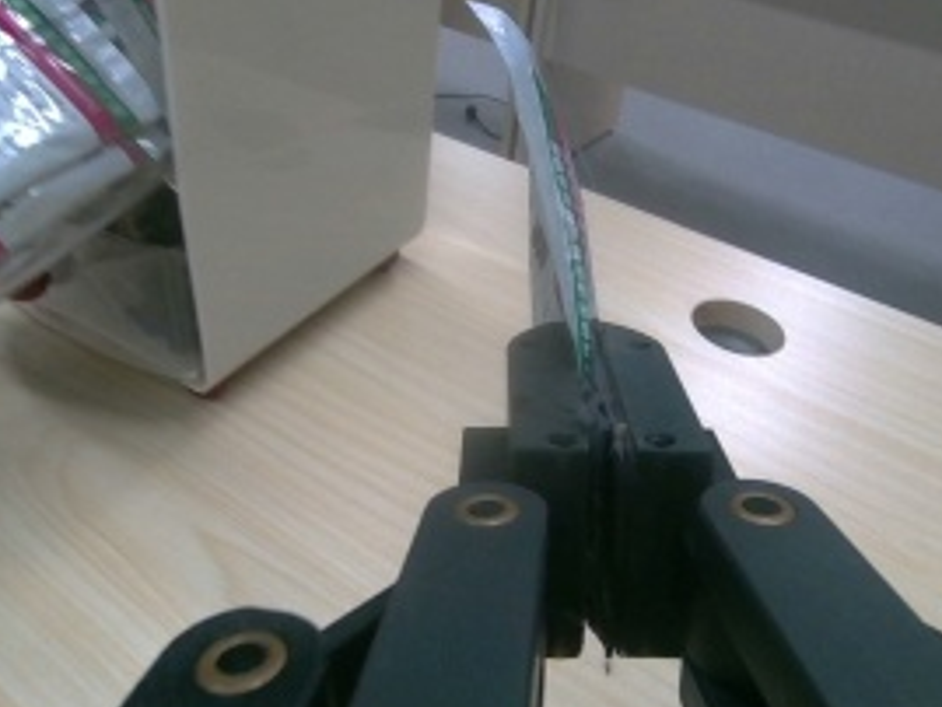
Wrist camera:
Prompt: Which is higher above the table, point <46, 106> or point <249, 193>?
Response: point <46, 106>

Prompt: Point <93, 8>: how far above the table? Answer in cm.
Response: 15

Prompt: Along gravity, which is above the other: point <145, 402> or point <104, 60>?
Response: point <104, 60>

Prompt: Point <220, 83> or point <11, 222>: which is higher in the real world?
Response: point <220, 83>

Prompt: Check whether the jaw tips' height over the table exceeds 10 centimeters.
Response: yes

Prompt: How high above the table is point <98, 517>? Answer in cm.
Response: 0

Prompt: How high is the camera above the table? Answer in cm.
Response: 22

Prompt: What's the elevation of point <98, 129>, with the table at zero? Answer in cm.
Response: 13

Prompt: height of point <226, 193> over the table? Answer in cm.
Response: 10

